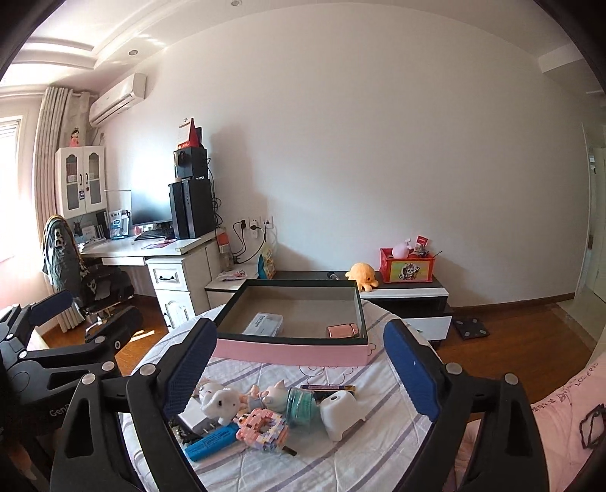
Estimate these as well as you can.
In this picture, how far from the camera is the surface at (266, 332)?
Roughly 16.2in
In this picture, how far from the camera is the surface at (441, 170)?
Roughly 50.8in
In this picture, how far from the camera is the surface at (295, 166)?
Roughly 57.3in
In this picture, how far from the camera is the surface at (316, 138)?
Roughly 54.3in
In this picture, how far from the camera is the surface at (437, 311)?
Roughly 47.1in
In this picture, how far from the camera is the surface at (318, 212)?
Roughly 59.9in
